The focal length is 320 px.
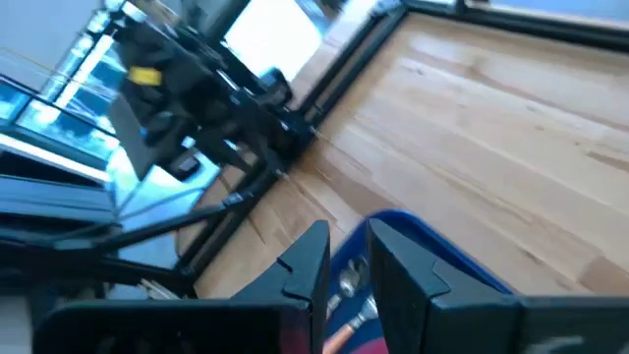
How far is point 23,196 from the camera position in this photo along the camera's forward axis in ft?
8.197

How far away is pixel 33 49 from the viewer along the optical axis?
2.427 meters

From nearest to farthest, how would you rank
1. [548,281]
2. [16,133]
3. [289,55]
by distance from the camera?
[548,281], [289,55], [16,133]

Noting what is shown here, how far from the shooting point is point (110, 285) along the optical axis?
57.6 centimetres

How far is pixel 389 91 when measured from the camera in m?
0.592

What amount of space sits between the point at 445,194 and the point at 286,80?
0.273m

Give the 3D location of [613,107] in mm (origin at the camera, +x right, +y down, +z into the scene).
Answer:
(358, -86, 386)

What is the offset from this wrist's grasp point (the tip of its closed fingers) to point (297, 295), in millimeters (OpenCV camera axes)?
(-15, 3, -51)

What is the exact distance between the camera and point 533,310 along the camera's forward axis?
0.036 metres

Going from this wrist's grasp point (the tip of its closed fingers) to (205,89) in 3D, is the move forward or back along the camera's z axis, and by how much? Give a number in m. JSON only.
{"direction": "forward", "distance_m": 0.260}

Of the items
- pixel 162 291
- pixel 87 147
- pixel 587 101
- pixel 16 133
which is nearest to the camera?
pixel 587 101

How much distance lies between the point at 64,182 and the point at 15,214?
804 millimetres

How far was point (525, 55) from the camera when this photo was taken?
474 millimetres

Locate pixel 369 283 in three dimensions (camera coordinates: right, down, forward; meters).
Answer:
(0.071, 0.154, 0.464)

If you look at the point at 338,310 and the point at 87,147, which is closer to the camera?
the point at 338,310

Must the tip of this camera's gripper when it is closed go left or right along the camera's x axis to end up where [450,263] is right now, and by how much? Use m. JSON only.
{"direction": "right", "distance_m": 0.159}

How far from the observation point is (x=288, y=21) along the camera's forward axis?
8.350ft

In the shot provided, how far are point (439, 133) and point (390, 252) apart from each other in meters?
0.464

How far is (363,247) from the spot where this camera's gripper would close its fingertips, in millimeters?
394

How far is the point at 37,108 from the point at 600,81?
3.728m

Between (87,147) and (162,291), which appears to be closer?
(162,291)

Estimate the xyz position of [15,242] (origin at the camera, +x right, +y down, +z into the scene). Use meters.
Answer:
(-0.434, 0.091, 0.449)

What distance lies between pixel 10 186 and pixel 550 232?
137.83 inches

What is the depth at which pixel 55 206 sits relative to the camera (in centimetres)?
258.3

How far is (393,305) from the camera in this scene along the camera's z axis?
3.11 inches

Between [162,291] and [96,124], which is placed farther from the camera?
[96,124]

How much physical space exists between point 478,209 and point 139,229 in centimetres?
54.9
